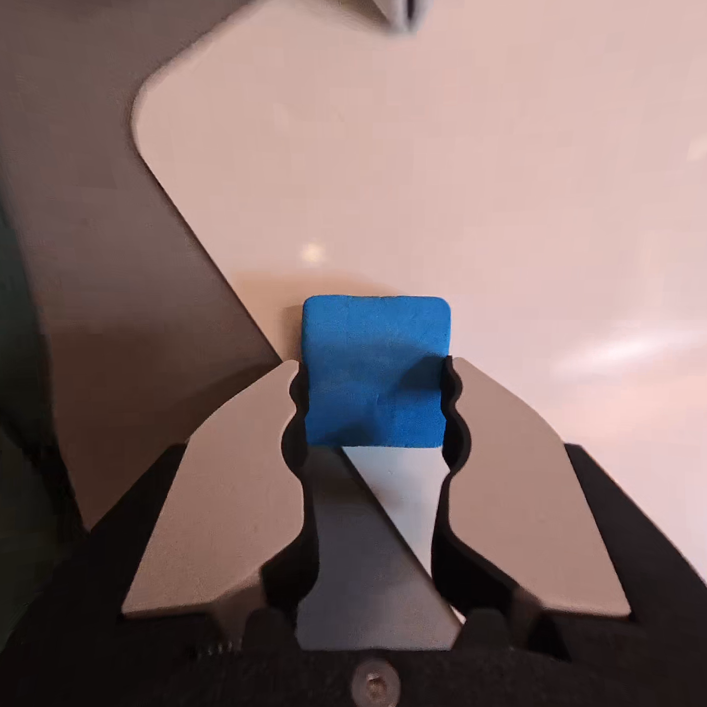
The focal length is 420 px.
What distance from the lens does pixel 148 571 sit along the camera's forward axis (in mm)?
65

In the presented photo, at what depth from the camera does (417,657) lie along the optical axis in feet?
0.159

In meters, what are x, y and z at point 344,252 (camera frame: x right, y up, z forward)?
(-0.003, 0.037, 0.164)

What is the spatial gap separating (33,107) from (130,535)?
0.178 m

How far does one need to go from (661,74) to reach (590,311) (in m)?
0.088

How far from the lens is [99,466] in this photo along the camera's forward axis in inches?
6.57

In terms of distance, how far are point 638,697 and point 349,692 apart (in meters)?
0.036

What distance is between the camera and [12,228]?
0.173 m

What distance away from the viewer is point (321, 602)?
0.159m

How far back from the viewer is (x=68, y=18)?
0.174 metres

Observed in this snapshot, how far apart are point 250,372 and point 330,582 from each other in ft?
0.291

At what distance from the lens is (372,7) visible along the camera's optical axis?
166mm

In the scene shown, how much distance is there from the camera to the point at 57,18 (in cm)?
17.4

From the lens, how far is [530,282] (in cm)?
15.8

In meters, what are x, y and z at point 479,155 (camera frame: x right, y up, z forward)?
(0.047, 0.072, 0.161)

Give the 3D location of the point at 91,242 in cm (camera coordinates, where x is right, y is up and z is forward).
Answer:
(-9.9, 4.1, 17.1)
